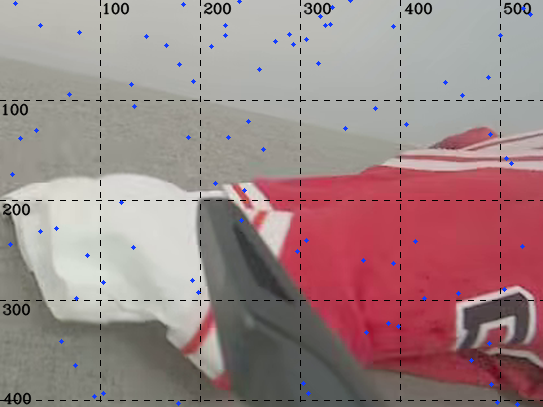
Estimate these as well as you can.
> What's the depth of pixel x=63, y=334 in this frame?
9.2 in
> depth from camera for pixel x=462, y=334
9.9 in
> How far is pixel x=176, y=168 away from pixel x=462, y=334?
6.2 in
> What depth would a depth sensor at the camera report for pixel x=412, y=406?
11.0 in
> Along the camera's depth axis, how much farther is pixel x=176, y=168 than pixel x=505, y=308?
3.6 in
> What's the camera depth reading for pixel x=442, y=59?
27.0 in
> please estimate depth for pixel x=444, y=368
11.6 in
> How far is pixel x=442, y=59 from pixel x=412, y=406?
18.8 in
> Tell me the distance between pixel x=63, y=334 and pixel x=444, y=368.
6.0 in
